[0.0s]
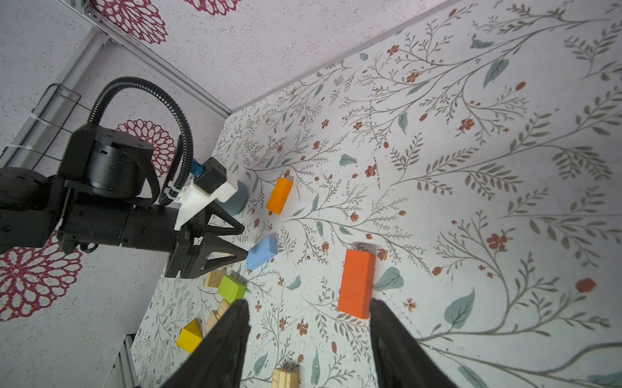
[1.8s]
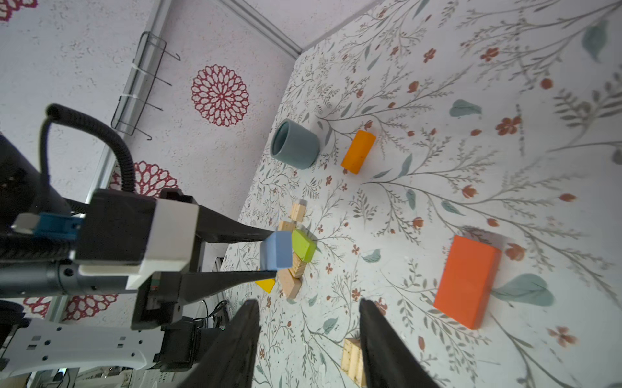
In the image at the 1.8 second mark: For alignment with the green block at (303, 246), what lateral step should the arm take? left by 0.6 cm
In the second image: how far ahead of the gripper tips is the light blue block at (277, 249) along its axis 8.3 cm
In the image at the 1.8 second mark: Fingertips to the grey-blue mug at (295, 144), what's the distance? 32.8 cm
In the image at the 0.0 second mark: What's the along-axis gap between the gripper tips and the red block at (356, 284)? 9.6 cm
